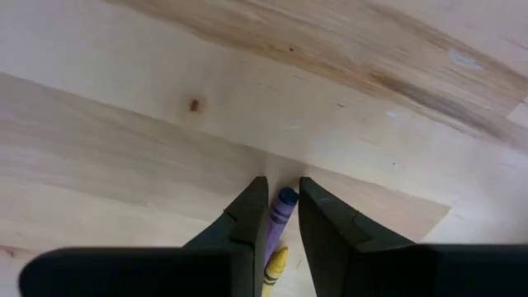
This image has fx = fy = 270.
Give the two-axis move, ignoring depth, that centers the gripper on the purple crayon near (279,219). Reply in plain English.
To point right at the purple crayon near (279,219), I need to shift 0.004 metres left and 0.013 metres down.
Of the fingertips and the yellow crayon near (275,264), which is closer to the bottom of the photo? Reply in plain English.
The yellow crayon near (275,264) is closer to the bottom edge than the fingertips.
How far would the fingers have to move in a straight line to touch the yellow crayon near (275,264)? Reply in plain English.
From the fingertips, the distance to the yellow crayon near (275,264) comes to 0.044 metres.
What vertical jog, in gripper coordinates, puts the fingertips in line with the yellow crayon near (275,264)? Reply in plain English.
The TCP, moving up or down in gripper coordinates to center on the yellow crayon near (275,264), needs to go 0.044 metres down.
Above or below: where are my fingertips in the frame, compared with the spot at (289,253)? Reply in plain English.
In the frame, the fingertips are above the spot at (289,253).
